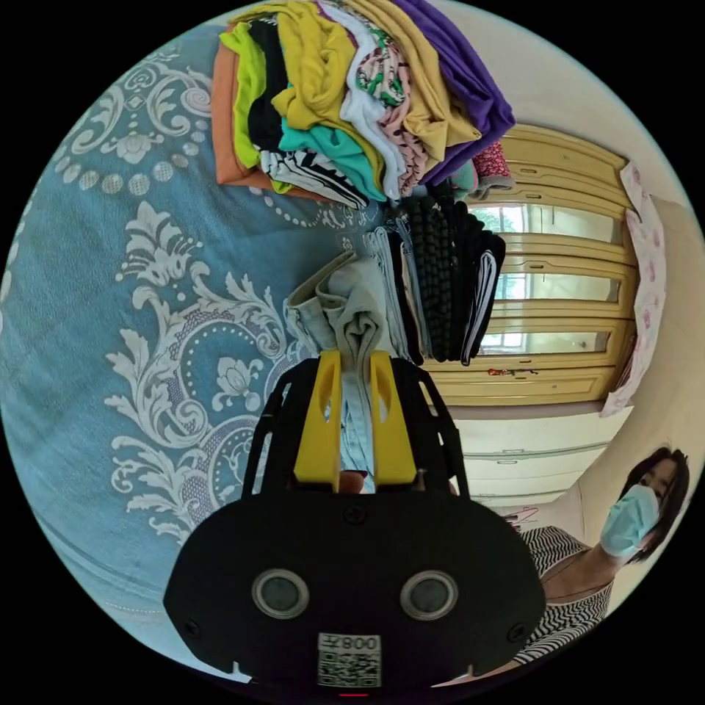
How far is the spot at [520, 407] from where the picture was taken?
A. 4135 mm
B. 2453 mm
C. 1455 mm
C
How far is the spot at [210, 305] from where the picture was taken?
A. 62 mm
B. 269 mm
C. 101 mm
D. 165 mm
D
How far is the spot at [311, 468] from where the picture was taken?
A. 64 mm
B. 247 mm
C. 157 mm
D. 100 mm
A
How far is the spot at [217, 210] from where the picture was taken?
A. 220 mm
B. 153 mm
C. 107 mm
B
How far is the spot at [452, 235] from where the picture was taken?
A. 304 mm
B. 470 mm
B
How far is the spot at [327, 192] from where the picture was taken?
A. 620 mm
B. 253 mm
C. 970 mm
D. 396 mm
B
